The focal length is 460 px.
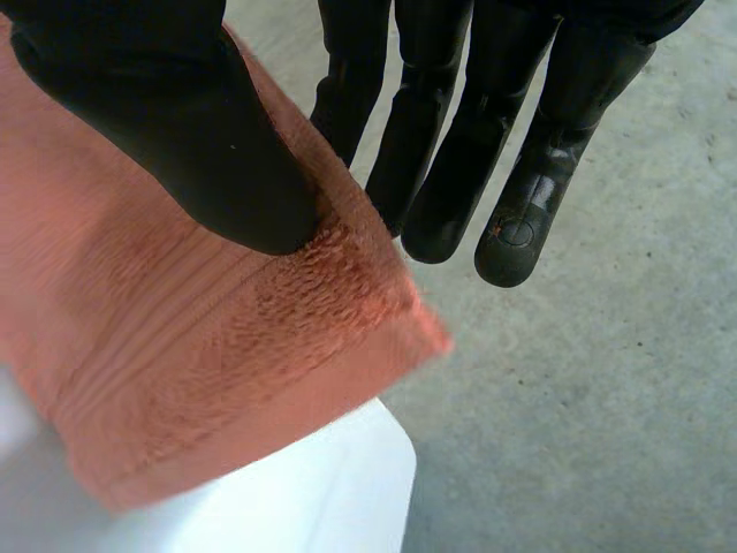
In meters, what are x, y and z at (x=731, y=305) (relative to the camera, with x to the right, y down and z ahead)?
(0.503, 0.045, 0.615)

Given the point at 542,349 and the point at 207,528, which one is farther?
the point at 542,349

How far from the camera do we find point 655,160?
1.957 feet

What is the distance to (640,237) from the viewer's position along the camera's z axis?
0.623m

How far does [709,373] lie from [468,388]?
1.118 ft

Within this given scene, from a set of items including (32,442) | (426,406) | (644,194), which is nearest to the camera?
(32,442)

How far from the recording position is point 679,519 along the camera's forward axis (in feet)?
2.289

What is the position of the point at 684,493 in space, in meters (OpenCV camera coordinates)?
(0.490, 0.338, 0.688)

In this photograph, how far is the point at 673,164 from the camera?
59.3 cm

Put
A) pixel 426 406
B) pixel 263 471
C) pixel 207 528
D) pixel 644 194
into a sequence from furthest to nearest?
pixel 426 406 > pixel 644 194 > pixel 263 471 > pixel 207 528

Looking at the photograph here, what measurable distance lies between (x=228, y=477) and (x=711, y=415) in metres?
0.674

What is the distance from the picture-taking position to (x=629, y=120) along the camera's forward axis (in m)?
0.593

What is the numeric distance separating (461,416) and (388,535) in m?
0.242

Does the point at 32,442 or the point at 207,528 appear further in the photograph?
the point at 207,528

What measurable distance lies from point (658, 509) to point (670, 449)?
10.6 centimetres

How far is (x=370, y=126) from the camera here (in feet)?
2.203

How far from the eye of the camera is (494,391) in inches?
28.36

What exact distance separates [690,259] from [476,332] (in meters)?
0.308

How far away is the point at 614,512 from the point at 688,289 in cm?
37.6

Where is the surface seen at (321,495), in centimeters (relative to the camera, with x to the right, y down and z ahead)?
(-4.7, 24.5, 49.6)

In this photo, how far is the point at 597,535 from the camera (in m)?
0.734

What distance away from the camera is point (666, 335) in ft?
2.112

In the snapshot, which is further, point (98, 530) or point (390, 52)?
point (390, 52)
